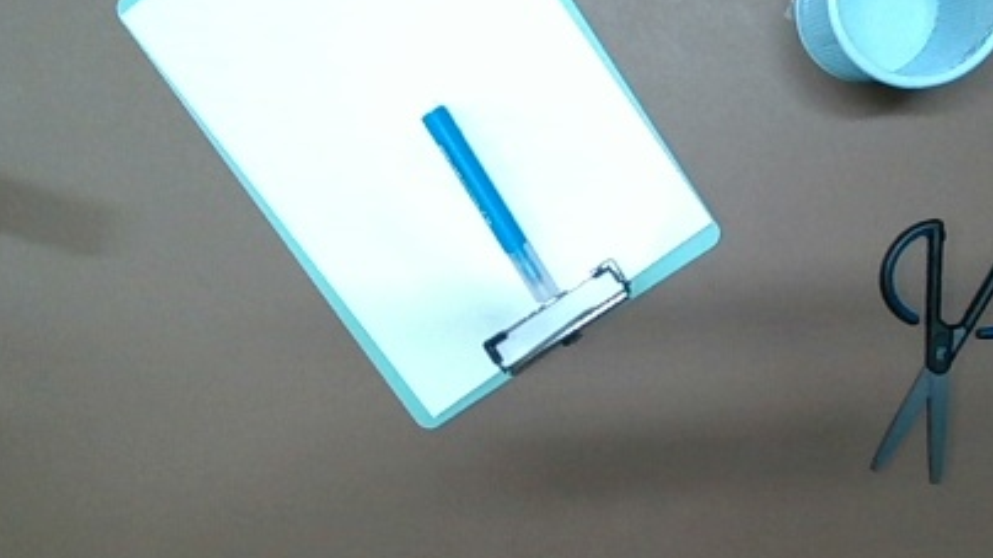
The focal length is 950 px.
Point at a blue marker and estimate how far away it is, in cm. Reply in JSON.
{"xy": [441, 124], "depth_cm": 54.3}
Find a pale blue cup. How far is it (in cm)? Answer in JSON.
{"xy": [905, 1], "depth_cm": 53.0}
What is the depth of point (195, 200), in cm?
57.1
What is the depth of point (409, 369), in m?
0.590
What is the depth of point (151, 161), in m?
0.566
